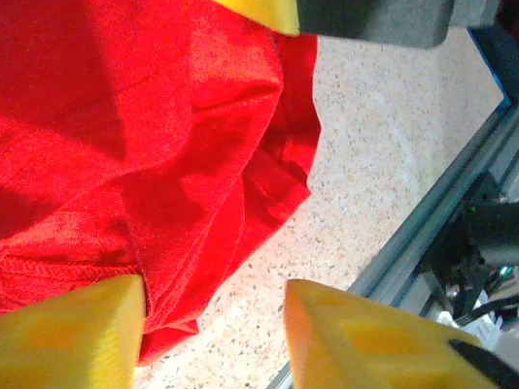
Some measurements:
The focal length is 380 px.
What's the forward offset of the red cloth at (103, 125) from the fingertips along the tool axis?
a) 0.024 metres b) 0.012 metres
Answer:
a)
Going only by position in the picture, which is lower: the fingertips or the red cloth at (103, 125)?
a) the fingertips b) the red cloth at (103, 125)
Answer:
a)
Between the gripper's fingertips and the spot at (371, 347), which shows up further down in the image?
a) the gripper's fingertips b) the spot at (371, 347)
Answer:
b)
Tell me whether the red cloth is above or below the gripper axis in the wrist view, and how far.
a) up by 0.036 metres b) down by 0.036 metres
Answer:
a)
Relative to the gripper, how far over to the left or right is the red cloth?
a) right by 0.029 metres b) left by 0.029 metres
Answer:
b)
